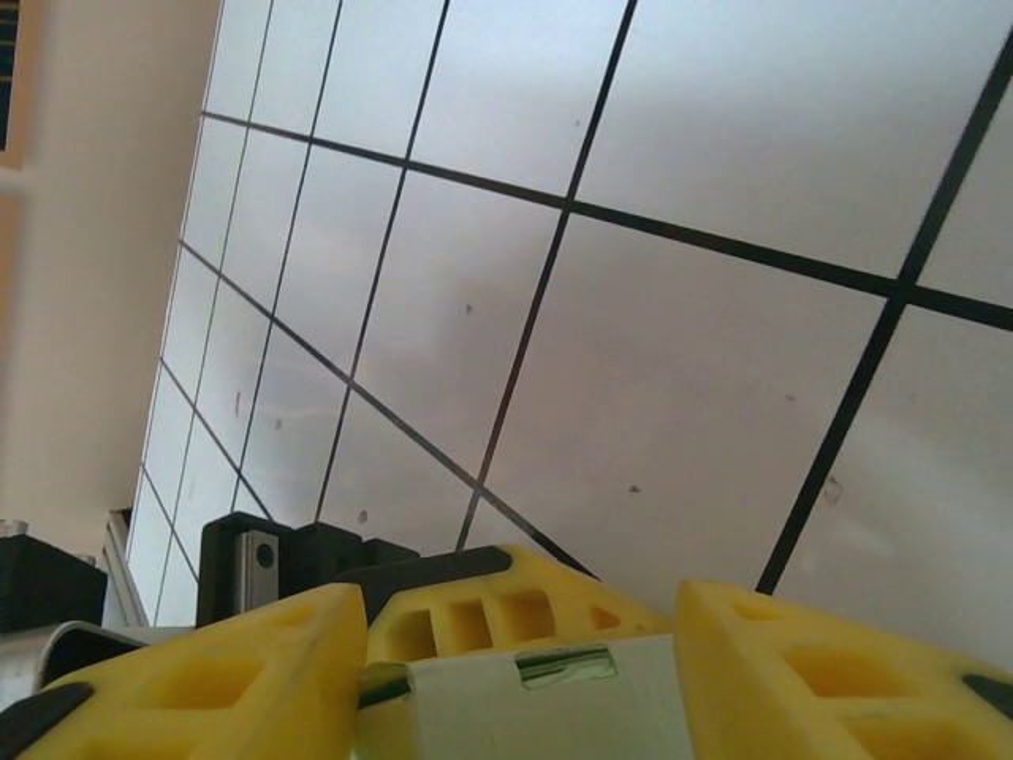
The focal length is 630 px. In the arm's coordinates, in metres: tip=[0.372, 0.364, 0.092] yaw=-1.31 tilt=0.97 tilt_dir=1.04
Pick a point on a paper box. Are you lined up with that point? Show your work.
Paper box: pixel (538, 713)
Going straight down, the gripper lands at: (759, 566)
Offset right in the picture ≈ 0.005 m (measured in the arm's xy plane; from this camera angle, the point appears left of the landing spot)
Offset up in the picture ≈ -0.012 m
Picture right, in the arm's axes = (cos(yaw), sin(yaw)) = (cos(-1.31), sin(-1.31)) = (0.258, -0.966)
Picture up, in the arm's axes = (-sin(yaw), cos(yaw)) = (0.966, 0.258)
Move = offset right × picture right + offset up × picture up = 0.005 × (0.258, -0.966) + (-0.012) × (0.966, 0.258) = (-0.010, -0.008) m
New position = tip + move = (0.372, 0.364) + (-0.010, -0.008) = (0.362, 0.356) m
Length of the move = √((-0.010)² + (-0.008)²) = 0.013 m
Lined up (within 0.02 m)? 0.013 < 0.02, so yes
